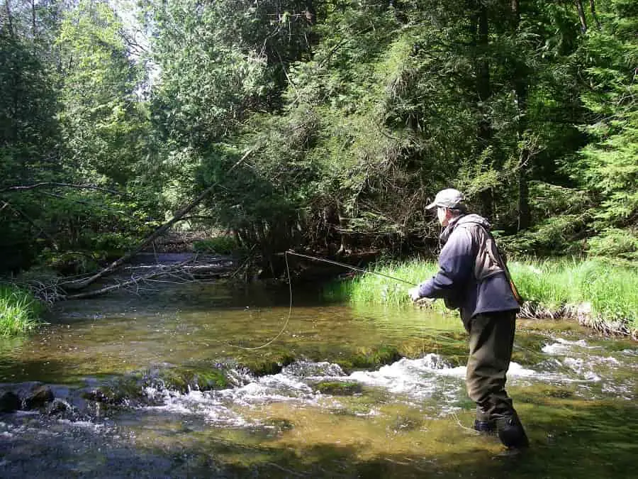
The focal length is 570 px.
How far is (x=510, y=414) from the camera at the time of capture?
4574 millimetres

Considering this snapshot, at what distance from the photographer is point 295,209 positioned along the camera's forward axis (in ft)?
52.6

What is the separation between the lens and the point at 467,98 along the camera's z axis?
1756 centimetres

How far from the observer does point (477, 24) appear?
1822 cm

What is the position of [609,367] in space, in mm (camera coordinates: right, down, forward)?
(3779, 1666, 7359)

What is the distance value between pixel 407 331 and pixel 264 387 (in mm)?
3726

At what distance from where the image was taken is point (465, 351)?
8398mm

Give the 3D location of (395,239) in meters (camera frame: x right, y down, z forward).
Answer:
(2.25, 0.00, 16.77)

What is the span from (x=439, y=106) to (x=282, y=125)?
4.77 meters

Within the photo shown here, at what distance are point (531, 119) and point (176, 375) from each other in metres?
14.8

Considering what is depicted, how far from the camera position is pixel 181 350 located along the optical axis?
8.24 metres

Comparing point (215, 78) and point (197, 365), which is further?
point (215, 78)

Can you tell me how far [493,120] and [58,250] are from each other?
45.7 feet

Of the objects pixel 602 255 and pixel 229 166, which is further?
pixel 229 166

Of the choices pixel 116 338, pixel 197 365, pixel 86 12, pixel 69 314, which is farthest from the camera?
pixel 86 12

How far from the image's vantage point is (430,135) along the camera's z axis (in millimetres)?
16281

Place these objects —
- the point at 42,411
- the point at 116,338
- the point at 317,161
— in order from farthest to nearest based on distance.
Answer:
1. the point at 317,161
2. the point at 116,338
3. the point at 42,411

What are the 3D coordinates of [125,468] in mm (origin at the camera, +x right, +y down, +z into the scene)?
(-1503, 1782, 4410)

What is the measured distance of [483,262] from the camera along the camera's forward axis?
4.59 metres

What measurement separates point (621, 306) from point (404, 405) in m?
5.43

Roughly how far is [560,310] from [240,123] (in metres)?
11.2

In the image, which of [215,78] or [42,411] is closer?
[42,411]

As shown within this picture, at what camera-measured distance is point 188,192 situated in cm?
1728
